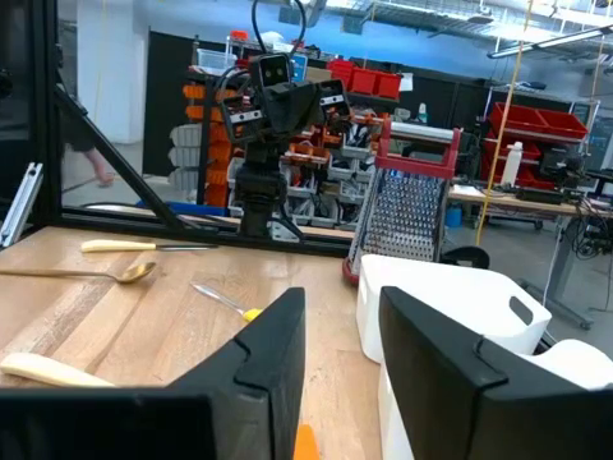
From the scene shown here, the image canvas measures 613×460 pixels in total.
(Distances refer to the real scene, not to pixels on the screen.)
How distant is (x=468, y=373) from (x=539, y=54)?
236.72 inches

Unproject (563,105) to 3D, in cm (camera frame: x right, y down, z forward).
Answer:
(303.4, -146.8, 491.0)

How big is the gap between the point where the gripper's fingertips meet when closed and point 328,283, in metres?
0.55

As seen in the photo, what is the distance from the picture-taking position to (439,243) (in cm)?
63.0

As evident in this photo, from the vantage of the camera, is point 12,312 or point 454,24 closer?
point 12,312

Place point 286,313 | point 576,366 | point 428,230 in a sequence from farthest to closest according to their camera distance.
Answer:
point 428,230, point 576,366, point 286,313

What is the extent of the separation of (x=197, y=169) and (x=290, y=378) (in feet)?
9.57

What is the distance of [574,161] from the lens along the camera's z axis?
342.7 cm

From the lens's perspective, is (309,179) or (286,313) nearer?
(286,313)

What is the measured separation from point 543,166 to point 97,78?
15.778 feet

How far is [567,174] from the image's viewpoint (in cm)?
305.9

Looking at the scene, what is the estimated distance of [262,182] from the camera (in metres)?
0.71

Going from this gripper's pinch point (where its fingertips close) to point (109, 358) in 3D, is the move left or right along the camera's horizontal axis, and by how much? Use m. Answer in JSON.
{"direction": "left", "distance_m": 0.199}

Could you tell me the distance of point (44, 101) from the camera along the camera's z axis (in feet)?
2.15

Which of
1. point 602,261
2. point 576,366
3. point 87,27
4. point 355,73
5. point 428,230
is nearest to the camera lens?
point 576,366

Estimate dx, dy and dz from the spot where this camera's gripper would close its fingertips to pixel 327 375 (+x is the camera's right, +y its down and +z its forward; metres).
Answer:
(0.013, 0.128, 0.312)

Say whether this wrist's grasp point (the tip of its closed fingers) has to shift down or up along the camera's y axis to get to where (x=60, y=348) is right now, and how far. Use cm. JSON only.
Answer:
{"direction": "down", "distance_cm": 9.6}

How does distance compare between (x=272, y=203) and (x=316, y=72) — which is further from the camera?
(x=316, y=72)

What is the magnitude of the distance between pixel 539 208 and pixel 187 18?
4148 mm

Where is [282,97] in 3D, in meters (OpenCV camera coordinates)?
(-0.030, -0.166, 0.521)

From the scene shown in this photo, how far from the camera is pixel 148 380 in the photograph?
37.5cm

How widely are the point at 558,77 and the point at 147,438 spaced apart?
6.11 m

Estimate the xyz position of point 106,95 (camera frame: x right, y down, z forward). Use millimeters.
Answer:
(-2378, -1602, 4880)

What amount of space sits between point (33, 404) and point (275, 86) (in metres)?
0.53

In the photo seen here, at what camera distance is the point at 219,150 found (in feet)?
9.07

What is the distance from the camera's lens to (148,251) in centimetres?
67.0

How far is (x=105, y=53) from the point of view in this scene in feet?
15.70
